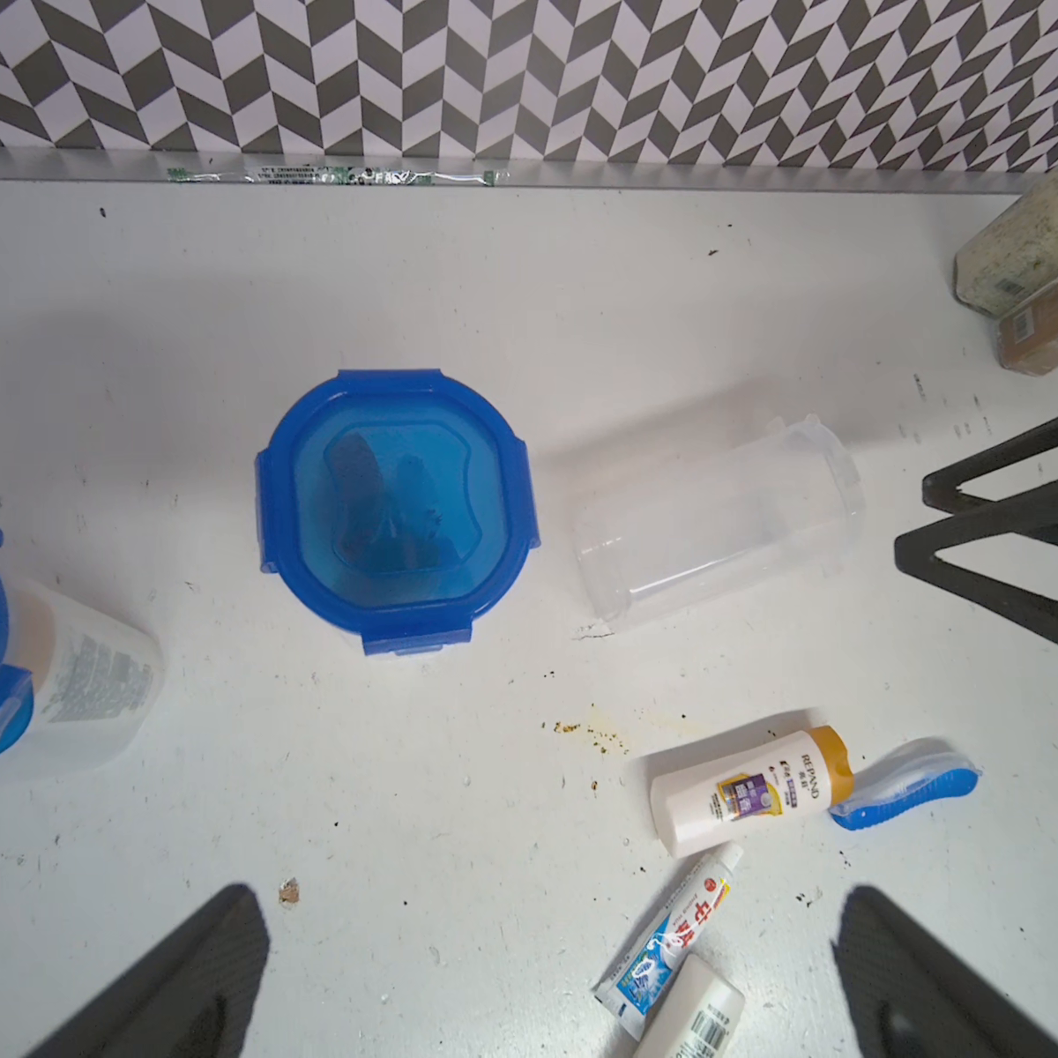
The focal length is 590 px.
**Determine the physical width of the blue lid @ (392, 472).**
0.088 meters

